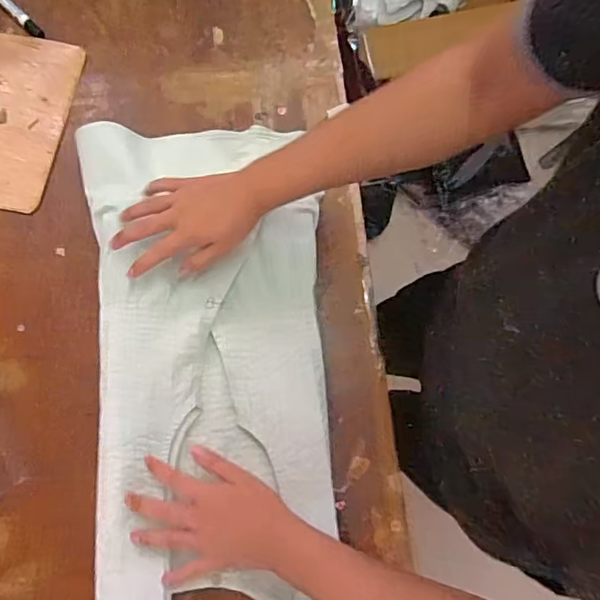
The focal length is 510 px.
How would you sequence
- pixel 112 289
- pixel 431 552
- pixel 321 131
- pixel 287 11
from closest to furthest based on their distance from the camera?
1. pixel 321 131
2. pixel 112 289
3. pixel 287 11
4. pixel 431 552

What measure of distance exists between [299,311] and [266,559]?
0.26 metres

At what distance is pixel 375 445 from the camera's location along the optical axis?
23.74 inches

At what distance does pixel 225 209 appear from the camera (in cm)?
51.2

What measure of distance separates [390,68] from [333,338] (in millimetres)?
958

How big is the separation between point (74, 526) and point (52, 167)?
429 mm

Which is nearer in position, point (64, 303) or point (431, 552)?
point (64, 303)

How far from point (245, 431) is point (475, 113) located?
0.38 metres

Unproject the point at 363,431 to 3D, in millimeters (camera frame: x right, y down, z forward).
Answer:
(60, 143, 603)

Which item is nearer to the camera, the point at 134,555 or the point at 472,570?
the point at 134,555

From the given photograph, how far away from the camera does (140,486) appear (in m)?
0.53

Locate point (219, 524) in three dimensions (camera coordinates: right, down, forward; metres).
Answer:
(-0.082, 0.210, 0.486)

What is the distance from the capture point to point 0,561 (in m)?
0.50

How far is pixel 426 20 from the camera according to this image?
4.264ft

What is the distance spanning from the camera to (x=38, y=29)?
617 millimetres

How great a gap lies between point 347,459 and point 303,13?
590mm

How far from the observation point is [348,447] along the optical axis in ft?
1.96

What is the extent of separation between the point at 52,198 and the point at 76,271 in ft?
0.34

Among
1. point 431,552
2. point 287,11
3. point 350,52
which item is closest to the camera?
point 287,11

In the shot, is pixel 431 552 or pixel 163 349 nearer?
pixel 163 349

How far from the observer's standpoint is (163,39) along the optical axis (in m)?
0.65

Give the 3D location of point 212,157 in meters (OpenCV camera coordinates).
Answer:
(-0.115, -0.181, 0.621)

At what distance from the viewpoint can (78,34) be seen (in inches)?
24.86
